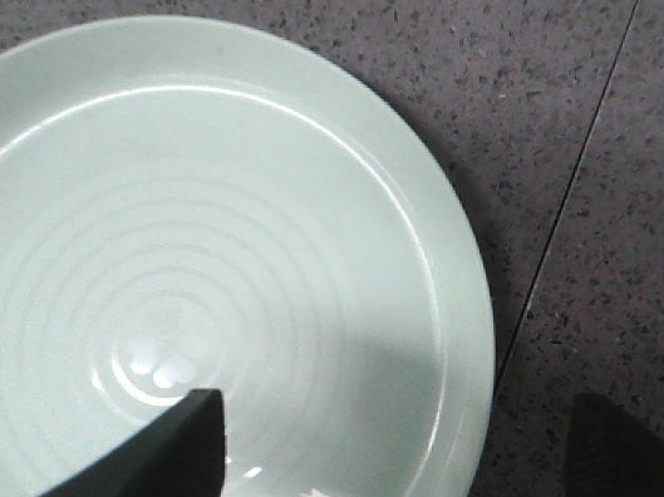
[request] In this wrist-cam shot, is the plate on the left or the right side of the fingers?
[reply] left
[request] Along the approach direction, how far must the gripper still advance to reach the plate (centimetres)? Leave out the unit.
[reply] 7.1
